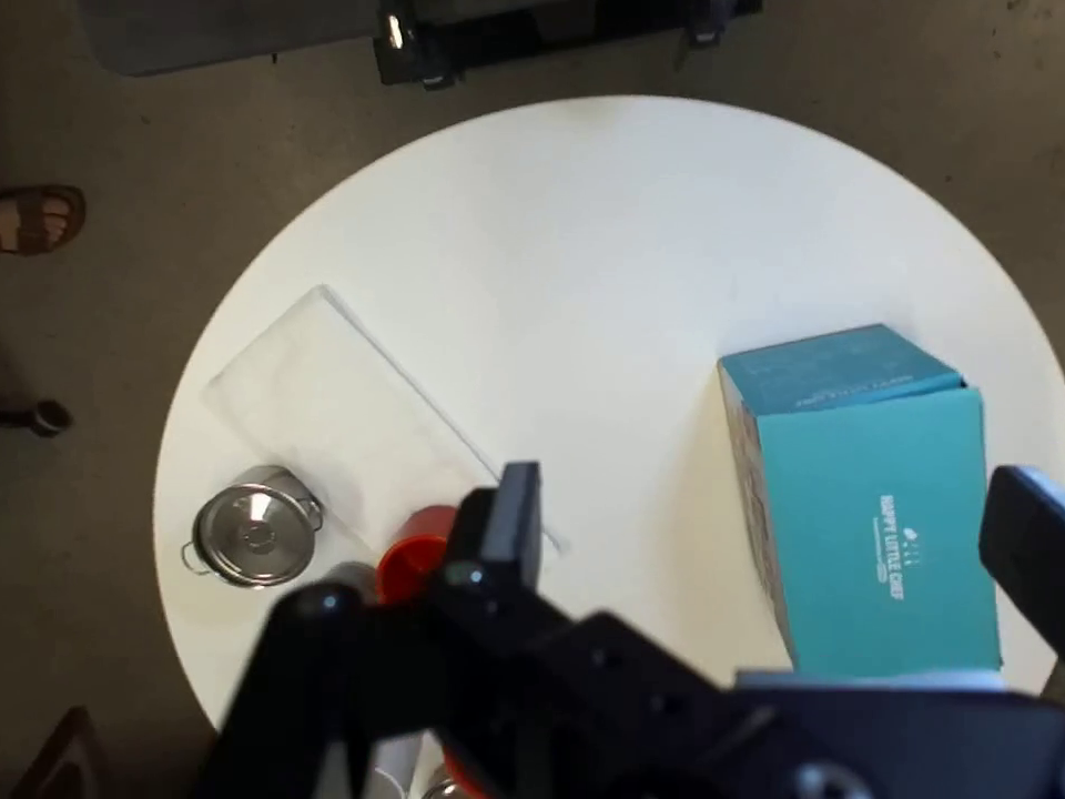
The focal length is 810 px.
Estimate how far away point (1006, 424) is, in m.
0.770
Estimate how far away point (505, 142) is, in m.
0.694
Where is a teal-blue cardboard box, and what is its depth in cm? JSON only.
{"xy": [854, 414], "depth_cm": 57.9}
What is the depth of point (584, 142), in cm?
69.4
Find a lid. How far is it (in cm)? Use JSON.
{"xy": [253, 534], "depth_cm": 72.3}
